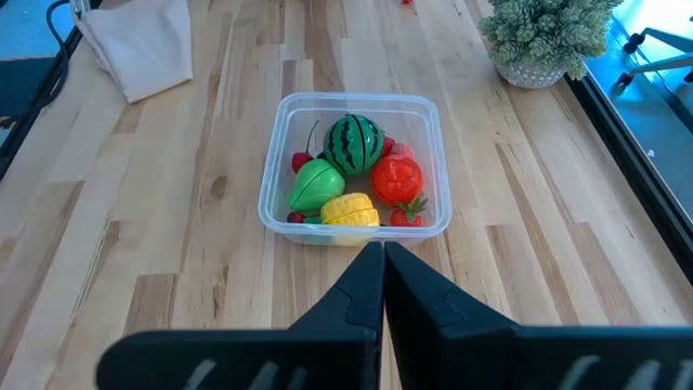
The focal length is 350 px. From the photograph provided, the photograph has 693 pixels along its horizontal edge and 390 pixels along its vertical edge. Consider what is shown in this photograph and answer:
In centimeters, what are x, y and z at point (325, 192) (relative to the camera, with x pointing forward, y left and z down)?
(34.4, 2.4, -0.4)

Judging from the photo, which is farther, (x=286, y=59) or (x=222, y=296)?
(x=286, y=59)

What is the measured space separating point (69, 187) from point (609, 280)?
0.581 meters

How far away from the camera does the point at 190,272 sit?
13.45 inches

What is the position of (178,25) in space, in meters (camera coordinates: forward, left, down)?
(0.543, 0.268, -0.266)

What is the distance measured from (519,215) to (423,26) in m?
0.360

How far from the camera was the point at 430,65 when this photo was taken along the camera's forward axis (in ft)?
1.698

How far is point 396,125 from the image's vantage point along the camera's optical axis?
405 mm

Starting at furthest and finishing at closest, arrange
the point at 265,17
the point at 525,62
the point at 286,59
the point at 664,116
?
the point at 664,116, the point at 265,17, the point at 286,59, the point at 525,62

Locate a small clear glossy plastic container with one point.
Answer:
[425, 117]

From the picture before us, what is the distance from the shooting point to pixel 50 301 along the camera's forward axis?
32.5 centimetres

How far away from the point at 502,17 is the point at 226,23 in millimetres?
421

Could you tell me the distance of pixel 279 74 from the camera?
0.503m

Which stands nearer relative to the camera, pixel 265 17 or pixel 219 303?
pixel 219 303

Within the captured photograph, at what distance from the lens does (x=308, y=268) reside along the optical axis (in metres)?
0.345

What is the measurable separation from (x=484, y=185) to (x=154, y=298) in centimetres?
36.1

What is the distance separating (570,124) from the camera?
1.493ft

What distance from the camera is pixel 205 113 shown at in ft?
1.510
